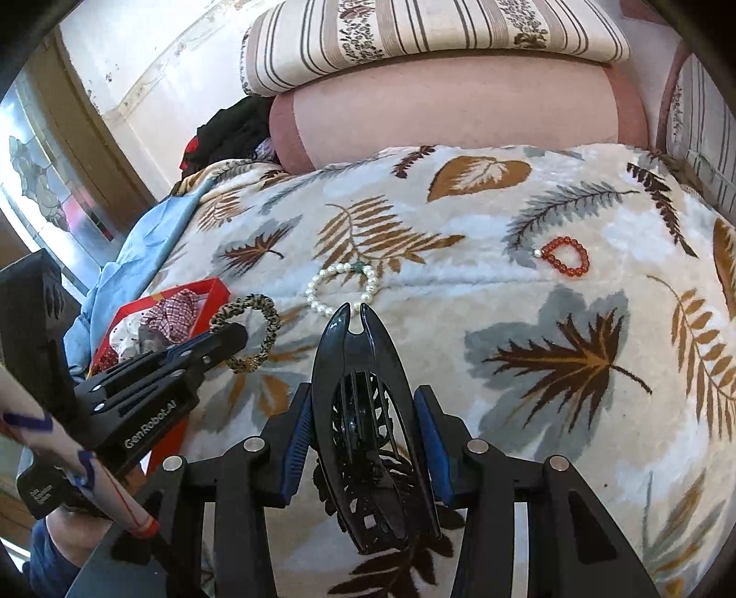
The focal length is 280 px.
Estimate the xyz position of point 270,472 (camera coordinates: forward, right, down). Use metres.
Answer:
(0.066, -0.025, 0.042)

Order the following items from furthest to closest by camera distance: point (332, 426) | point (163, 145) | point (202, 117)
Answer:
1. point (163, 145)
2. point (202, 117)
3. point (332, 426)

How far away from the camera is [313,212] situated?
1.195 feet

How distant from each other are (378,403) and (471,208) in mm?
252

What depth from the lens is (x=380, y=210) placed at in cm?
31.8

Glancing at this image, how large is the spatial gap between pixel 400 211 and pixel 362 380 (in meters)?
0.248

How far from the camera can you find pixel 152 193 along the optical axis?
3.073 ft

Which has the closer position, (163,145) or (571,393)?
(571,393)

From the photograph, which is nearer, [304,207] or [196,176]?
[304,207]

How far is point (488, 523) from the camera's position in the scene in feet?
0.149

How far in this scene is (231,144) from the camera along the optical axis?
577 millimetres

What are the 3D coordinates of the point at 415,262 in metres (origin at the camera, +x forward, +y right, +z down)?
(0.247, 0.046, -0.050)

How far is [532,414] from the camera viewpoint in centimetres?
14.8

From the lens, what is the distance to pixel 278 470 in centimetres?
6.7

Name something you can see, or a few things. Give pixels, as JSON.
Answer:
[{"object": "white pearl bracelet", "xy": [341, 287]}]

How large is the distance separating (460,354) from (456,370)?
0.012 meters

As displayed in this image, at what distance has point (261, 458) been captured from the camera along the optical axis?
0.226 feet
